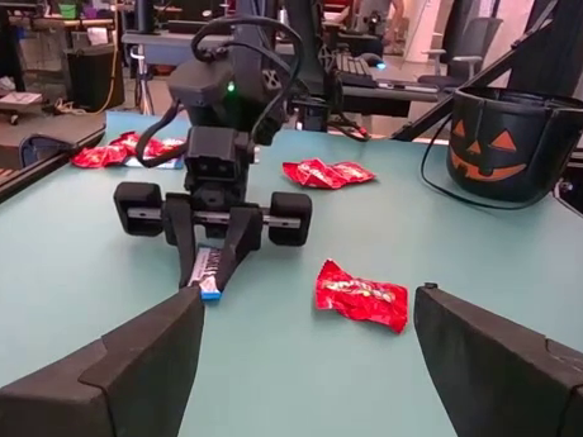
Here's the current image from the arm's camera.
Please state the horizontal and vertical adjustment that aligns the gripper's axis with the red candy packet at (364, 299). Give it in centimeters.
6.4 to the right, then 11.3 down
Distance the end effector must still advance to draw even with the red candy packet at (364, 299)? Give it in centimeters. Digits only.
20.5
